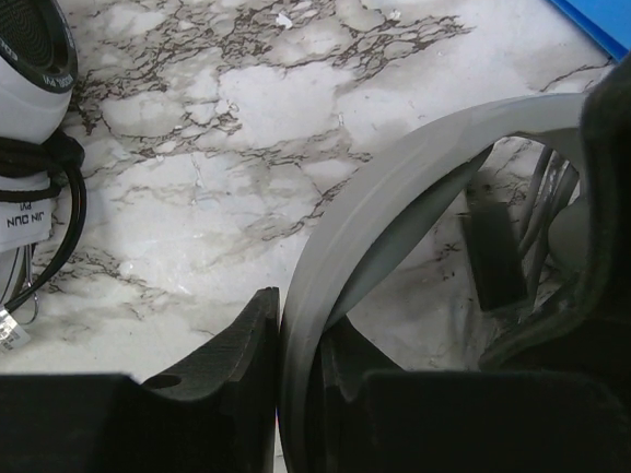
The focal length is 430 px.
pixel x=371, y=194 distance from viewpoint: 0.103 metres
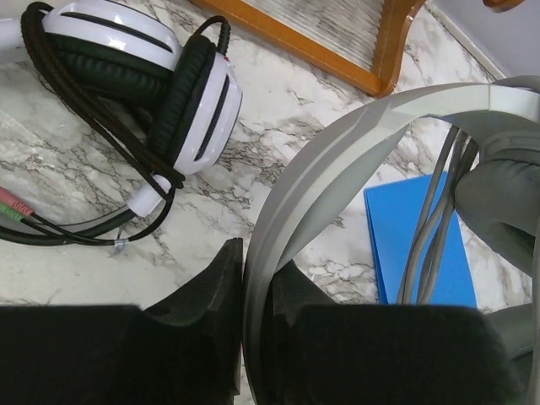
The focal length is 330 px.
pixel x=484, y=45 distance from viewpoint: 0.506 metres
